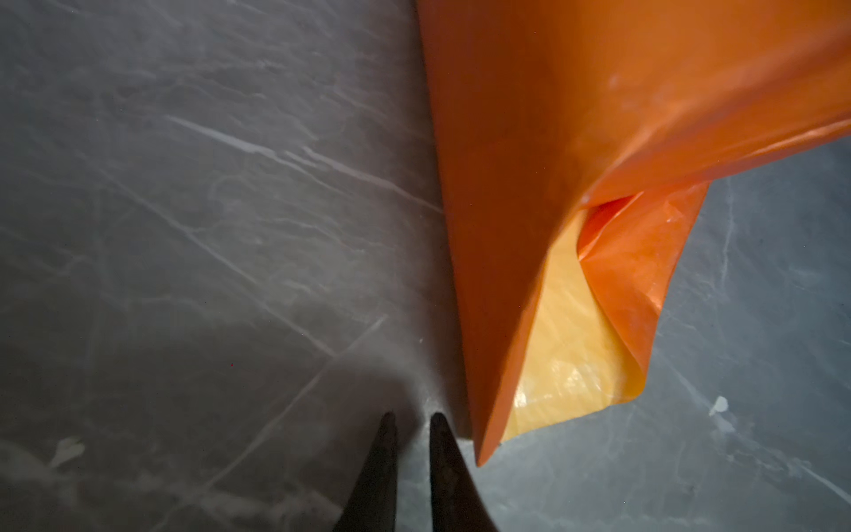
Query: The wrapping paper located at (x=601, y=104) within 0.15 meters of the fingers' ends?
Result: Yes.
